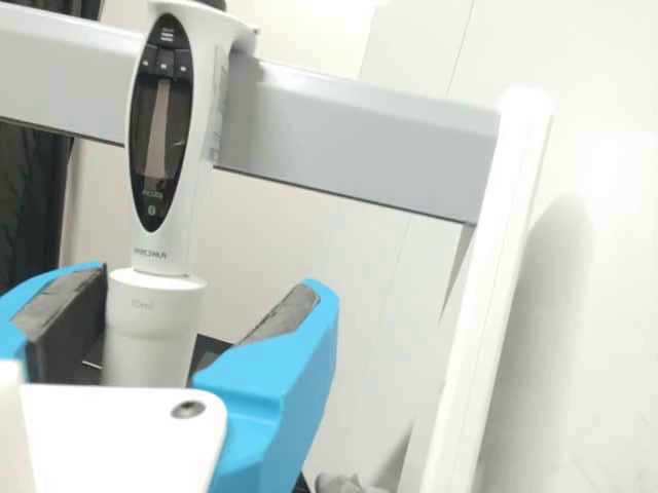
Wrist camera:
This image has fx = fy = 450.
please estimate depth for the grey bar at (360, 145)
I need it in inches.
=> 7.7
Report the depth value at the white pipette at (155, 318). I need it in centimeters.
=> 16.4
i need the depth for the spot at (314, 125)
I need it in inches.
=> 7.7
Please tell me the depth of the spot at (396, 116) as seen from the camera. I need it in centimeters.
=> 19.5
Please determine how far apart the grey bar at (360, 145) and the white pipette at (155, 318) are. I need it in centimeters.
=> 10.9
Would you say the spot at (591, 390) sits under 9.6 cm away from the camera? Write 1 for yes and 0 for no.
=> 0
